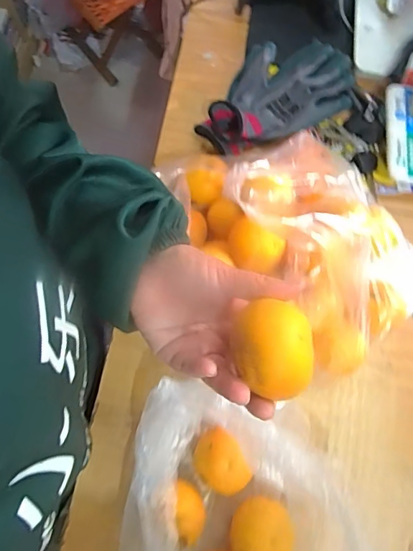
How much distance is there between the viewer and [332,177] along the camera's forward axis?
51.8 centimetres

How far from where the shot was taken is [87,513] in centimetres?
51.6

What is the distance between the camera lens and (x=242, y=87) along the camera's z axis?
611 millimetres

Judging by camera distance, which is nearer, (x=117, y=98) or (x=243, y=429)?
(x=243, y=429)

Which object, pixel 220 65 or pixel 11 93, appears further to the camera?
pixel 220 65

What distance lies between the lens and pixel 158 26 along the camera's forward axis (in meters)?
1.589

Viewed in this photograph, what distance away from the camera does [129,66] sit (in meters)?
1.614

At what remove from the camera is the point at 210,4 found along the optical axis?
2.172 ft

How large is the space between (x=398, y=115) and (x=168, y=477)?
50.2cm

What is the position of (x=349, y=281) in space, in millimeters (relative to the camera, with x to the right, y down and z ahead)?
(149, 4, 502)

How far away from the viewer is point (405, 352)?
571mm

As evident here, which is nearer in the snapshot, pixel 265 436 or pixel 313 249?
pixel 265 436

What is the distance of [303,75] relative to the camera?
1.979 feet

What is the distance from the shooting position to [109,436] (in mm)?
544

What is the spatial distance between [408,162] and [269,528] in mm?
435

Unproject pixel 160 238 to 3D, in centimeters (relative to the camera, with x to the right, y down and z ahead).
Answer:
(-3.6, -3.0, 35.9)

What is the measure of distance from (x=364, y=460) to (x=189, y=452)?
19.2 cm

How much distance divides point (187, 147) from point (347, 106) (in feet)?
0.731

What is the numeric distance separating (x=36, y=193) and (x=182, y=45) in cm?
42.7

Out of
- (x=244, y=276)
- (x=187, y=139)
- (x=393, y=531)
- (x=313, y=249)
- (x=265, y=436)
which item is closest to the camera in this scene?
(x=244, y=276)

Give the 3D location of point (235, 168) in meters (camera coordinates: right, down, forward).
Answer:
(0.028, -0.102, 0.434)

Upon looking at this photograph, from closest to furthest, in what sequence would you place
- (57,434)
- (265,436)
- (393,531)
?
(57,434) → (265,436) → (393,531)

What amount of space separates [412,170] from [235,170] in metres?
0.268
